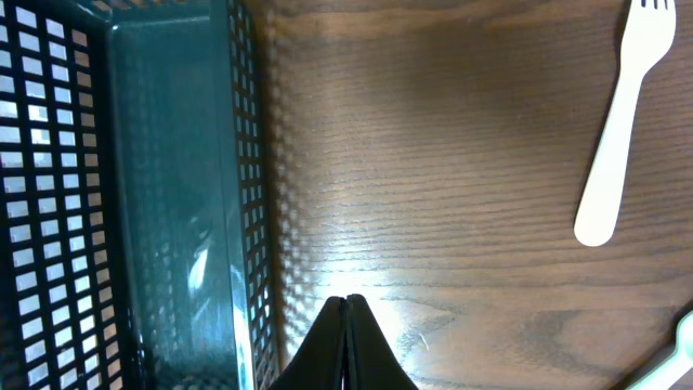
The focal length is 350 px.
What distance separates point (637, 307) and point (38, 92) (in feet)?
1.22

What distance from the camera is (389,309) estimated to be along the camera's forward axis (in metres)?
0.23

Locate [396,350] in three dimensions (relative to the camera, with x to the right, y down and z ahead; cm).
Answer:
(3.6, 10.5, 23.5)

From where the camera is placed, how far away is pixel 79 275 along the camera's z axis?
20.7 cm

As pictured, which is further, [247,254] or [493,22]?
[493,22]

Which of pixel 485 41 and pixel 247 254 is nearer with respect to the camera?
pixel 247 254

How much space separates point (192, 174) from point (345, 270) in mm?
121

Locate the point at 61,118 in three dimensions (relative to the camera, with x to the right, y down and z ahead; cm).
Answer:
(-16.1, -4.3, 19.8)

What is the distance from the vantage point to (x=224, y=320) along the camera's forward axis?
0.24 meters

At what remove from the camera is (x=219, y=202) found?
234 mm

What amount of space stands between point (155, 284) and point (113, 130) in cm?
10.8

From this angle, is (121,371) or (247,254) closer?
(247,254)

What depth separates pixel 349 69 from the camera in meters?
0.22

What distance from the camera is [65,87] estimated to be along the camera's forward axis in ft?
0.66

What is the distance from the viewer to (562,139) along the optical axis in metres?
0.21

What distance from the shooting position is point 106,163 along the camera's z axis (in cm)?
22.9

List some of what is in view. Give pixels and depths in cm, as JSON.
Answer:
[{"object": "white fork", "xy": [623, 119], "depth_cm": 20.9}]

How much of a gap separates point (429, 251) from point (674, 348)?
16.3 centimetres
